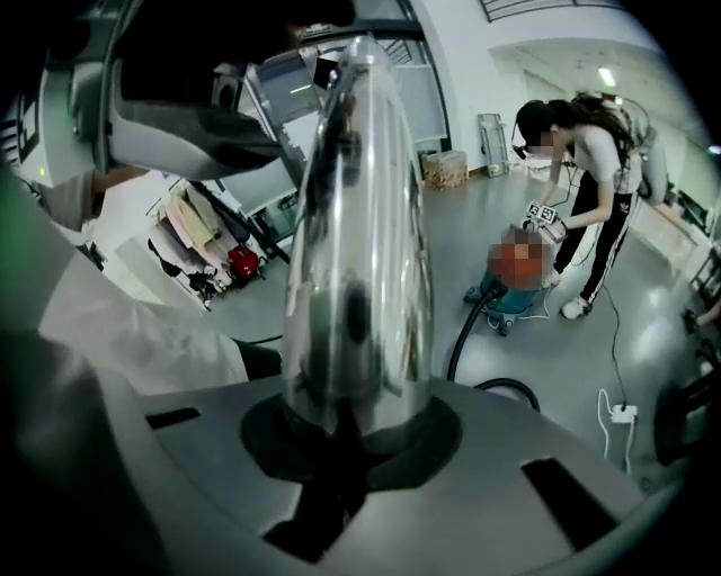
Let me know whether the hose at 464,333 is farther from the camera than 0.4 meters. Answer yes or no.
yes
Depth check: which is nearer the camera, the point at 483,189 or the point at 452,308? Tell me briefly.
The point at 452,308, by the look of it.
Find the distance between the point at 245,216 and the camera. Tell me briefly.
Around 2.17 meters.
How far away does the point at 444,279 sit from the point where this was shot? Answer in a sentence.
The point at 444,279 sits about 1.20 meters away.
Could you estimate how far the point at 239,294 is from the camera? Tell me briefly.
About 2.02 meters from the camera.
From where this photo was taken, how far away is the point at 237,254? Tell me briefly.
Depth: 1.88 meters.
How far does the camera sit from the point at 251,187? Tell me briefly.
1.98 meters.
